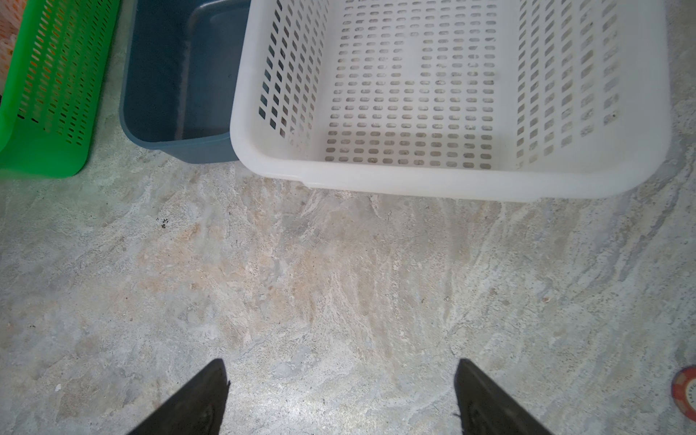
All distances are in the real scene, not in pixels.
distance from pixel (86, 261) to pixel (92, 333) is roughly 87 millimetres
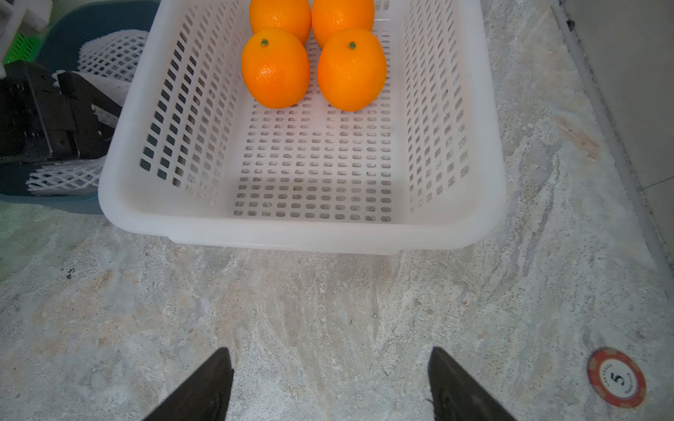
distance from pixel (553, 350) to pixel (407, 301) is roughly 128 millimetres
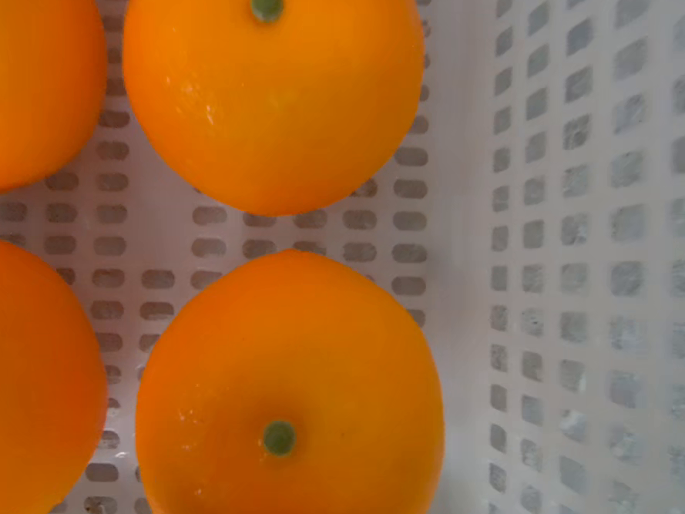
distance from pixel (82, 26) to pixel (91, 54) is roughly 6 millimetres
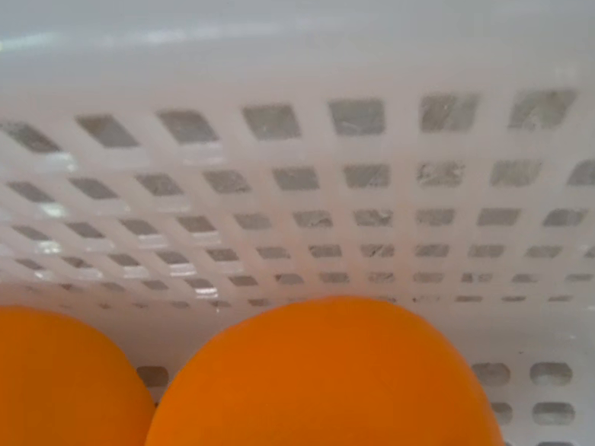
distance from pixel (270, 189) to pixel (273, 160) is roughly 9 millimetres
